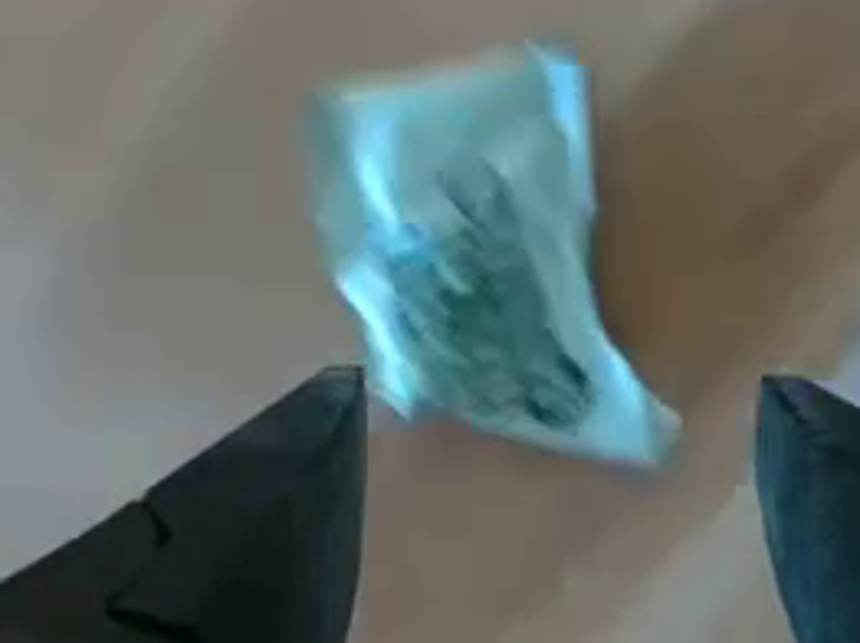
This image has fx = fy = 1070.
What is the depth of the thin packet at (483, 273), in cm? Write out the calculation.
Real size: about 4.6 cm
Edge pixels: (430, 72), (527, 440)
Size in pixels = sqrt((527 - 430)^2 + (440 - 72)^2) = 381 px
Distance from the camera = focal length * real size / size in pixels = 1070 * 4.6 / 381 = 12.9 cm
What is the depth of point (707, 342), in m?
0.135
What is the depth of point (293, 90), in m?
0.126
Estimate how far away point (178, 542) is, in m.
0.070
